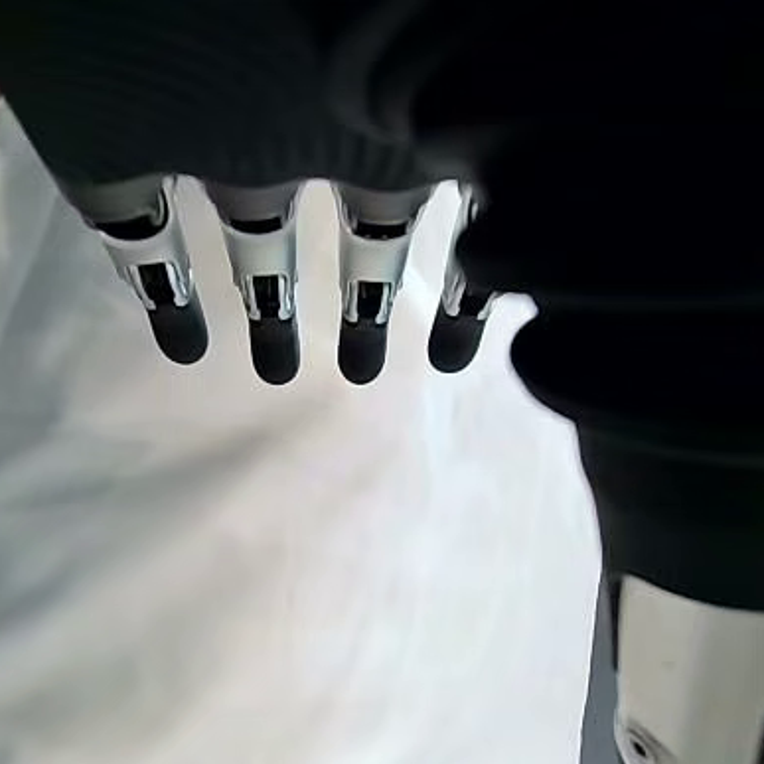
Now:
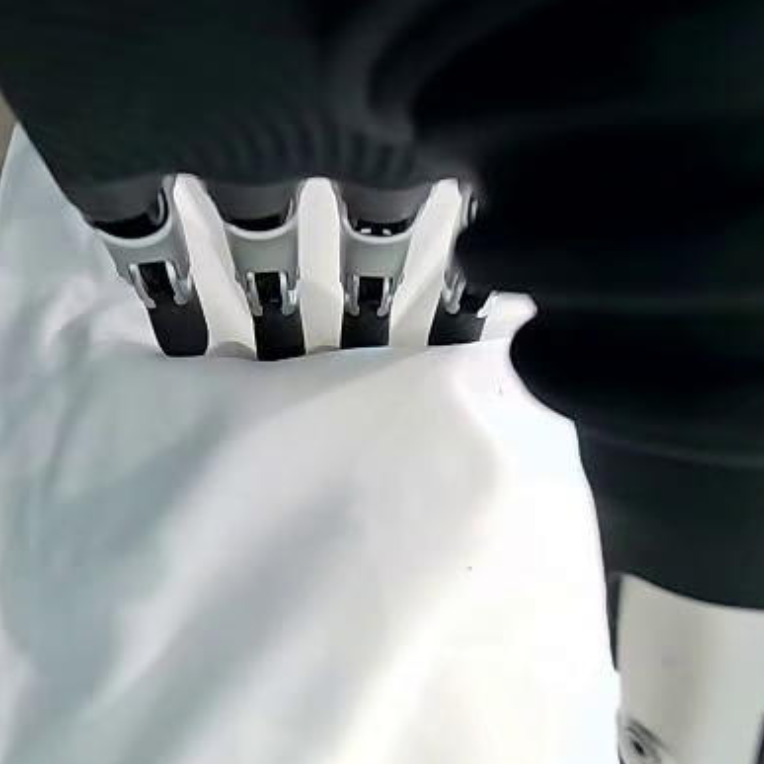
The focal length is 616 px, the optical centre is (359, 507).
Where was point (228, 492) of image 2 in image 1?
[94, 631]
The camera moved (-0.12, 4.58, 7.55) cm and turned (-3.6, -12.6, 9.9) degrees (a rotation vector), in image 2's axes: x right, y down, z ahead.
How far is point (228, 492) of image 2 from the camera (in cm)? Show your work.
Match in image 1: (94, 631)
Lens distortion: small
Without the rotation = (94, 631) rotated by (3.6, 12.6, -9.9) degrees = (264, 614)
Parallax in y = 614 - 492 = 122 px
Pixels from centre = 614 - 507 = 107 px
Depth = (focal length * move down - pixels from centre * move ahead) / parallax = (616 * 4.58 - 107 * 7.55) / 122 = (2821.28 - 807.85) / 122 = 2013.43 / 122 = 16.5 cm
